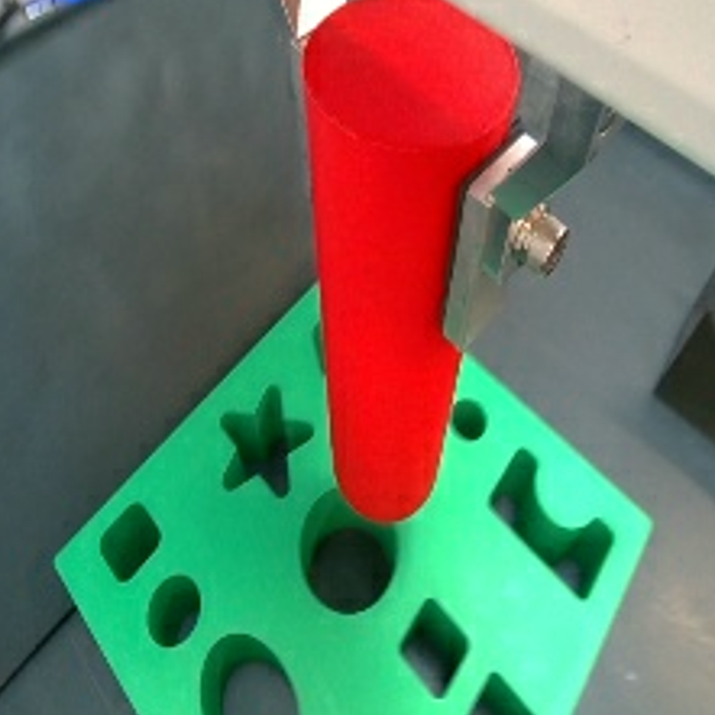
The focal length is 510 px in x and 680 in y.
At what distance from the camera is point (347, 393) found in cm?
18.1

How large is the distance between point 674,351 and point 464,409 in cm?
19.1

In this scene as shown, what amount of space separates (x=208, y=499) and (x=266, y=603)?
0.182ft

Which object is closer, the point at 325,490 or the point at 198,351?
the point at 325,490

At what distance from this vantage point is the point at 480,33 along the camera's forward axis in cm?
12.8

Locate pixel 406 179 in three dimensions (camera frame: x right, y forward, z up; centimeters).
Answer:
(1.1, 11.9, 3.2)

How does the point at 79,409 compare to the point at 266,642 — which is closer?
the point at 266,642

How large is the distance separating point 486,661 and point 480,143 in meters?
0.201

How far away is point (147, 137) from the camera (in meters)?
0.311

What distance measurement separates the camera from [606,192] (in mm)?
467

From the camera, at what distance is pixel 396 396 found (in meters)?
0.173

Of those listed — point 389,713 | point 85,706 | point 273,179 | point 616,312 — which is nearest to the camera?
point 389,713

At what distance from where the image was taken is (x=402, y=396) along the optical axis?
6.81 inches

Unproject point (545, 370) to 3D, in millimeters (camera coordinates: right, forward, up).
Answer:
(141, 380, -7)

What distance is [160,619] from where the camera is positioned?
26.9 centimetres

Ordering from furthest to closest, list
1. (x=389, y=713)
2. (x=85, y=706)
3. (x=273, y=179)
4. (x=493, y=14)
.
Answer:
1. (x=273, y=179)
2. (x=85, y=706)
3. (x=389, y=713)
4. (x=493, y=14)

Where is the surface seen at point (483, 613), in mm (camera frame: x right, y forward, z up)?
(64, 257, -97)

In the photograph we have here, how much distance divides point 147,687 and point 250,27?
309 millimetres

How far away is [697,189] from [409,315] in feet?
1.503

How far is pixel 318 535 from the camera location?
30.7 centimetres

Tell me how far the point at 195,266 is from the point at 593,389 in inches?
11.43

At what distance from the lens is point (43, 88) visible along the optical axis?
11.07 inches

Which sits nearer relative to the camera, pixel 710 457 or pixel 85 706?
pixel 85 706
